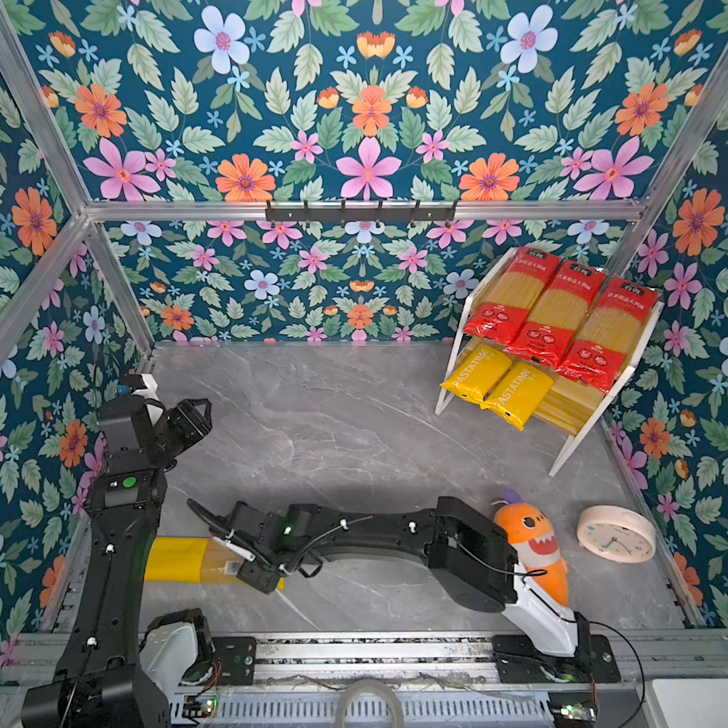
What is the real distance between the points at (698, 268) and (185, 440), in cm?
98.0
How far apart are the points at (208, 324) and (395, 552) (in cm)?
88.9
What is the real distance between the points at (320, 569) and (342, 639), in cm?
17.4
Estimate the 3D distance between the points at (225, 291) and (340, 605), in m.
0.77
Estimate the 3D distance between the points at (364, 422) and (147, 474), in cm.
59.6
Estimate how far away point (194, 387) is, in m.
1.16
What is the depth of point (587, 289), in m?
0.82
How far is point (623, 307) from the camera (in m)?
0.79
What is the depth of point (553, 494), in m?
0.95
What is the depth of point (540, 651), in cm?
65.2
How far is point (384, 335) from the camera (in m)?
1.25
